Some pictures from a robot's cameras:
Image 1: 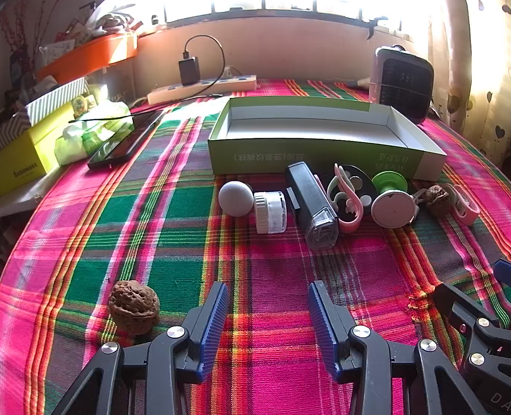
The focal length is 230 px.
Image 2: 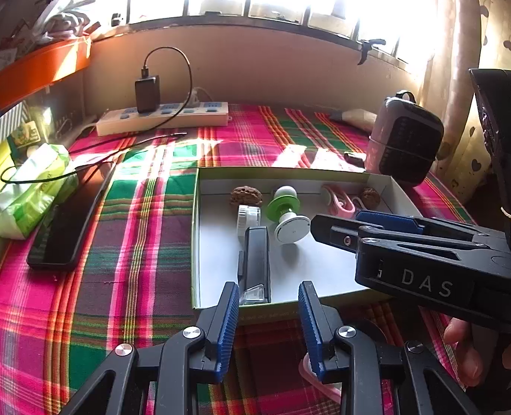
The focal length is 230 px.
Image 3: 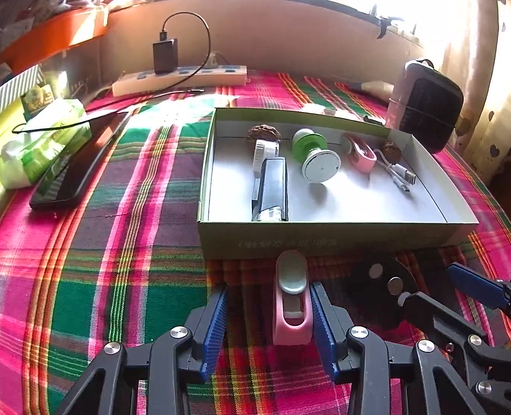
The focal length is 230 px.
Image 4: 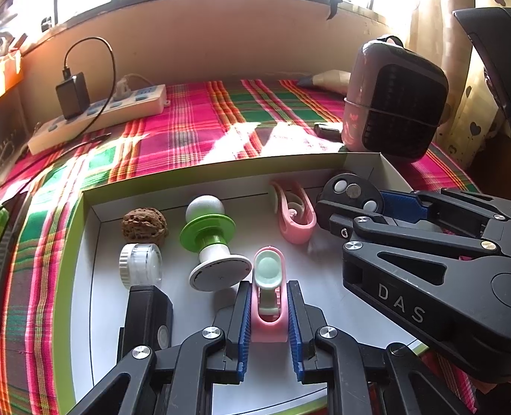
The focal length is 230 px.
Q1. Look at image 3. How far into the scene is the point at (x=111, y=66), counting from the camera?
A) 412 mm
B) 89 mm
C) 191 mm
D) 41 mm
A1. A)

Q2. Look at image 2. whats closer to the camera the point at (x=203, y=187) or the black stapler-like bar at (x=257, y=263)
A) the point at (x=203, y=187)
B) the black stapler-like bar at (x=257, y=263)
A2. B)

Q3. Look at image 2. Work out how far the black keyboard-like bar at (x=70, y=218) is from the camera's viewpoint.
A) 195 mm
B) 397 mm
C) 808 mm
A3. A)

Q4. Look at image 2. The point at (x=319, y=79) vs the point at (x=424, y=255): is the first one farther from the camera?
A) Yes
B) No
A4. A)

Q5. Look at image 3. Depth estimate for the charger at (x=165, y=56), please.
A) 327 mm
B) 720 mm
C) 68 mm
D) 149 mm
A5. A)

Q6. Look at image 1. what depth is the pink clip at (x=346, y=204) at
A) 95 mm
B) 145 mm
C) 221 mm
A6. B)

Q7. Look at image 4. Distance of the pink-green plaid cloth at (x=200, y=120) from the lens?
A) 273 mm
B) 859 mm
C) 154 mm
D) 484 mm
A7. A)

